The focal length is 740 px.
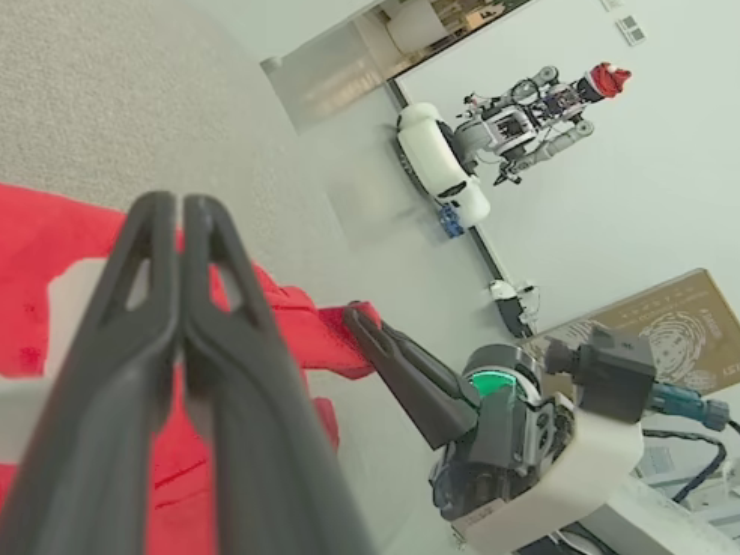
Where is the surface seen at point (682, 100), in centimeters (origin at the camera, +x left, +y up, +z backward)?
(-149.6, 89.1, -406.2)

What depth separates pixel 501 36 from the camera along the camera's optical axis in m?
4.160

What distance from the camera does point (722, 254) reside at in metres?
4.171

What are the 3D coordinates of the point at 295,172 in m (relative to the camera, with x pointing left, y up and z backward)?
(0.064, 0.093, -0.662)

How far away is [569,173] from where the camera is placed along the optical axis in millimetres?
4212

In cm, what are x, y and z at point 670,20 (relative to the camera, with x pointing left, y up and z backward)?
(-145.1, 128.3, -400.6)

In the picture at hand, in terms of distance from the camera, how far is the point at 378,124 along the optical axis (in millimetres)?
3995

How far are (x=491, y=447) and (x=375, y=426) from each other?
179mm

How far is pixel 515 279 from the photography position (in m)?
4.368

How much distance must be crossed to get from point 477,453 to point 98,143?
0.240m

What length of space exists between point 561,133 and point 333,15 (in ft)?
9.476

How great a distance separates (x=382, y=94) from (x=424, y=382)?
4.113m

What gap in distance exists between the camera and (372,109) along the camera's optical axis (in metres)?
4.030

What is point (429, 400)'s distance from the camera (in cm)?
40.3

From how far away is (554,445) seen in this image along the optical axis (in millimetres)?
390

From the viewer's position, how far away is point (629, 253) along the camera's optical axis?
4.242 metres
